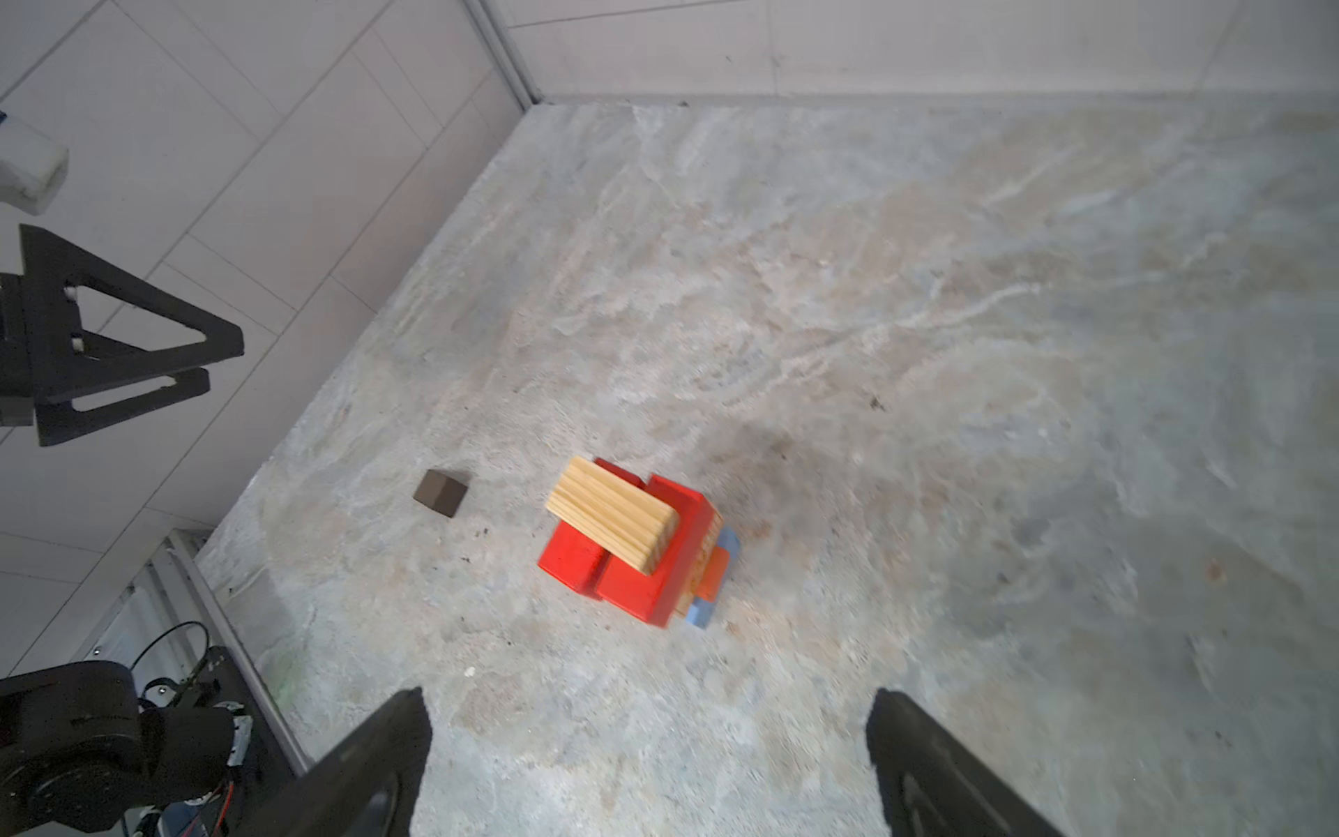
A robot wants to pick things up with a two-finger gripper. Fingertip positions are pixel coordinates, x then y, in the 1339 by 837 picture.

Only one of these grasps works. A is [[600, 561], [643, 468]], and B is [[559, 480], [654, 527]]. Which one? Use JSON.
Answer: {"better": "A", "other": "finger_hits_object"}

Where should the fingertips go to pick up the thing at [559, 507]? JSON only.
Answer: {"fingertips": [[563, 529], [729, 523]]}

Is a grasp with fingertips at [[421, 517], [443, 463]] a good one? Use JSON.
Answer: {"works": true}

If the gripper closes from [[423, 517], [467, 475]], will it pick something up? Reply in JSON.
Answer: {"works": true}

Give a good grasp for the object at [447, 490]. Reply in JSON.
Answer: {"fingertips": [[425, 519], [455, 467]]}

